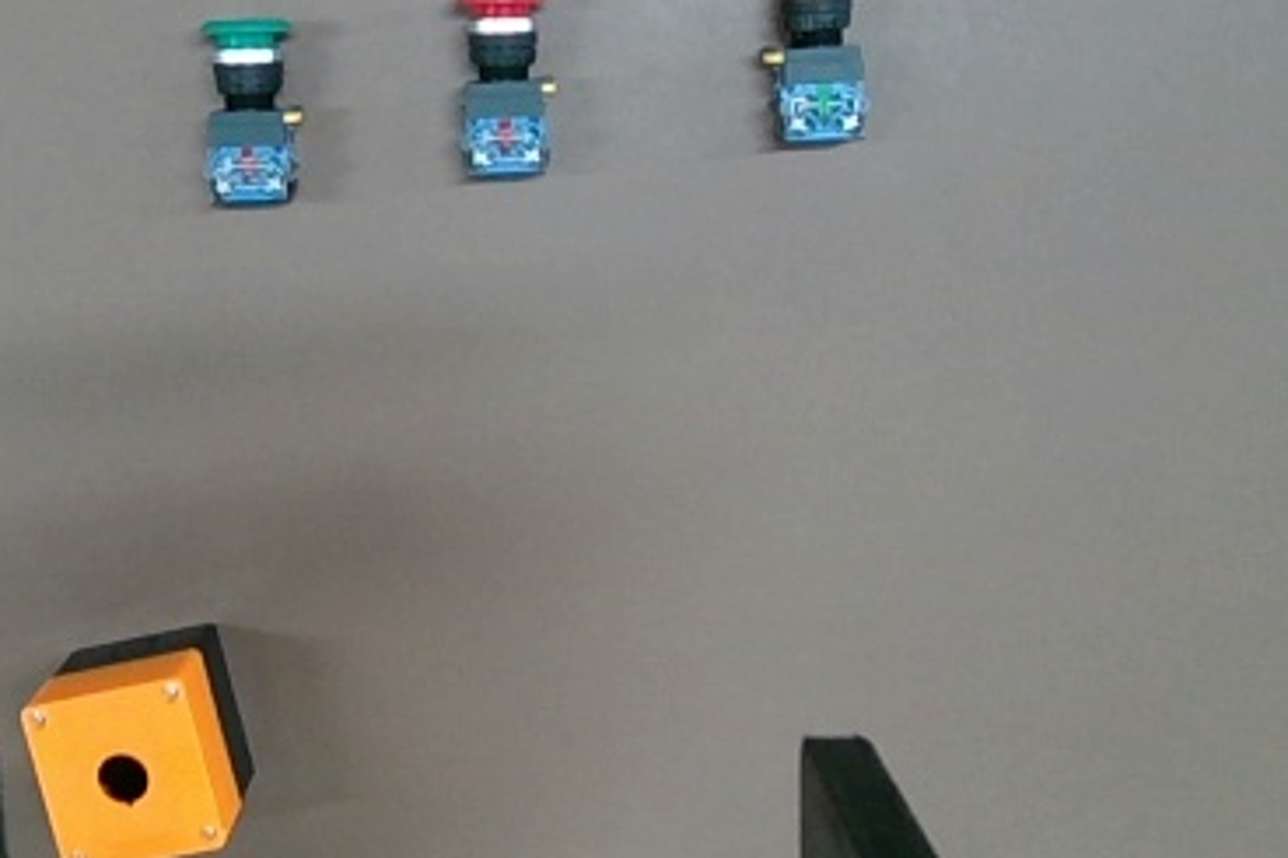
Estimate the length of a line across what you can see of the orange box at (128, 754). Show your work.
Actual size ≈ 8.5 cm
Endpoints: (39, 777), (240, 727)
Size in pixels = √((240 - 39)² + (777 - 727)²) = 207 px
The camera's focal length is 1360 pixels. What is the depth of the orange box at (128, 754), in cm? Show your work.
Distance = focal length × actual size / size in pixels = 1360 × 8.5 / 207 = 55.8 cm
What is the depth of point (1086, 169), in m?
0.582
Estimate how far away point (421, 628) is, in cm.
61.7
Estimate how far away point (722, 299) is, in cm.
59.5
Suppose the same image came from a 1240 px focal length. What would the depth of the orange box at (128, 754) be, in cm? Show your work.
Distance = focal length × actual size / size in pixels = 1240 × 8.5 / 207 = 50.9 cm
